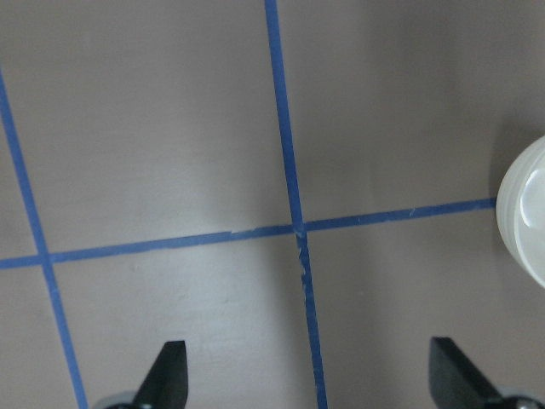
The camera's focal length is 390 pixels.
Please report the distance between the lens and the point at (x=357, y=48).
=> 34.5 centimetres
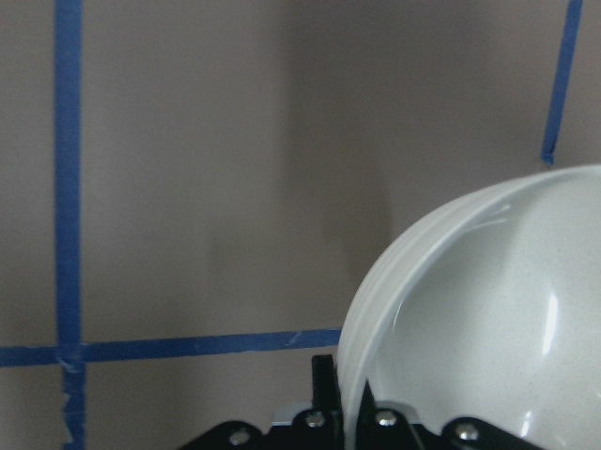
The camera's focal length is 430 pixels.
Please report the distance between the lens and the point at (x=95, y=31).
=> 17.0 centimetres
